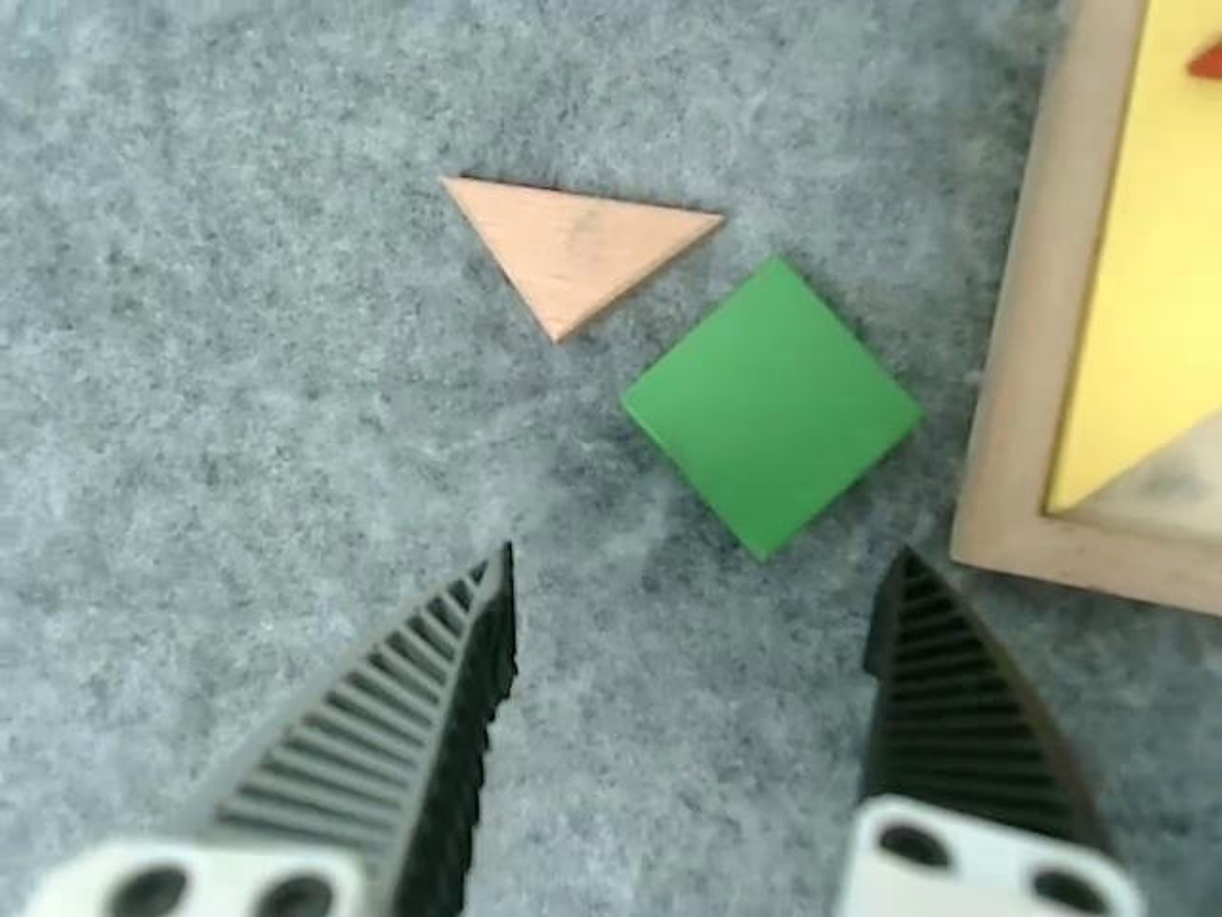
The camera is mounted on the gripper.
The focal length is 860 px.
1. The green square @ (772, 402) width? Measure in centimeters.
3.5 cm
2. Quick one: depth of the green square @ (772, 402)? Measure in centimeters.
14.1 cm
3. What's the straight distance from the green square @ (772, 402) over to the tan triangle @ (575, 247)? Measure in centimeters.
4.3 cm
